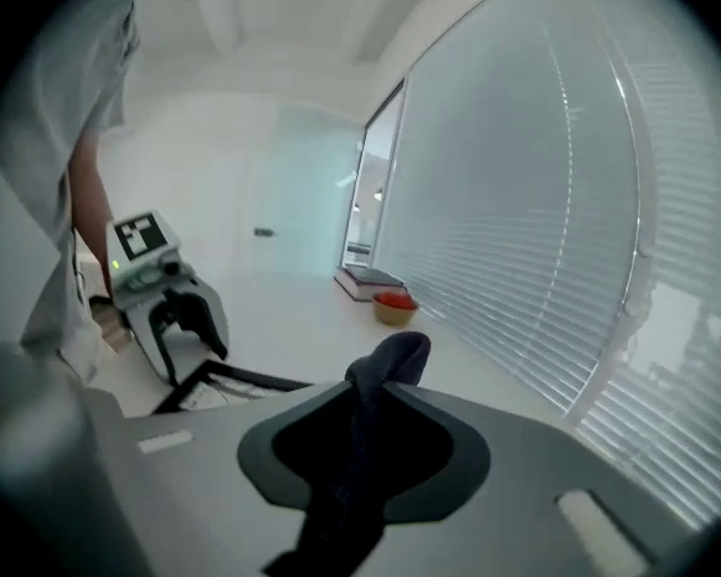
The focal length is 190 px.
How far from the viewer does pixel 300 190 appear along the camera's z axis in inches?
65.11

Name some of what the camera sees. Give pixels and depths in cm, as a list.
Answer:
- cloth (375,390): 10.0 cm

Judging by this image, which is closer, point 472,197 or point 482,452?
point 482,452

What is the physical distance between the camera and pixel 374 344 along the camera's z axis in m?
0.31

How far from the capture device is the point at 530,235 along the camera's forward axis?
0.30 m

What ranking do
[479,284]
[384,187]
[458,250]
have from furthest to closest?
[384,187] > [458,250] > [479,284]

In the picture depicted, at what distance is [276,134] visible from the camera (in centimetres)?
141.0

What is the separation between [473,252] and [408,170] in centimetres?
59.9

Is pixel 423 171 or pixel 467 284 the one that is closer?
pixel 467 284

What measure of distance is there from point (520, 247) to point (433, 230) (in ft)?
1.09

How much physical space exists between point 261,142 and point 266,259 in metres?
1.13

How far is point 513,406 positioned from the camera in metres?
0.19

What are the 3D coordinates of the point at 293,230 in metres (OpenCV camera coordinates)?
(-0.653, -0.568, 1.746)

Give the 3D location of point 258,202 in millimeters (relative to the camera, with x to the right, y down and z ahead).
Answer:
(-952, -799, 1567)

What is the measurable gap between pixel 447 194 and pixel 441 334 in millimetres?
468

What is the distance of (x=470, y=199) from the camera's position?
46.3 centimetres

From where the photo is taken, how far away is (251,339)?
0.26m

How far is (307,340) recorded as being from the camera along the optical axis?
0.955 ft
